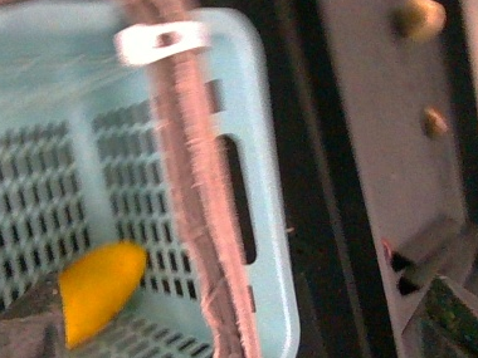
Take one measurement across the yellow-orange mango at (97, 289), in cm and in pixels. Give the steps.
True span ≈ 5.8 cm
Edges: (71, 264), (119, 311)
Span in pixels = √((119 − 71)² + (311 − 264)²) = 67 px
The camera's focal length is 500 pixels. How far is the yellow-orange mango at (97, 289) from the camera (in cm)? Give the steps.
Distance from the camera = focal length × true span / span in pixels = 500 × 5.8 / 67 = 43.3 cm
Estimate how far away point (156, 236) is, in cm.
43.9
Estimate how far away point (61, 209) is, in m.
0.445
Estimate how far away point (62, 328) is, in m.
0.106
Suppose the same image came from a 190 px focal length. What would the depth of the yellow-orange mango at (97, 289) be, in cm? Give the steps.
Distance from the camera = focal length × true span / span in pixels = 190 × 5.8 / 67 = 16.4 cm
